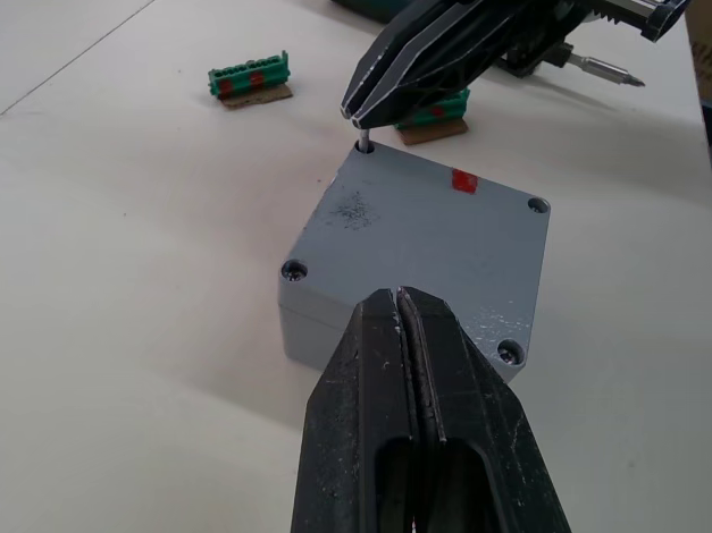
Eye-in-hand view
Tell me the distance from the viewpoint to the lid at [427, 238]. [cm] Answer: 14.4
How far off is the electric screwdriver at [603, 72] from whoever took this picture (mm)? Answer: 294
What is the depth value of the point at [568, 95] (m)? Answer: 0.300
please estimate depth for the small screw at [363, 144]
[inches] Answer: 6.3
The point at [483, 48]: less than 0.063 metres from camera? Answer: No
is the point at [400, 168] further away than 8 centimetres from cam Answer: Yes
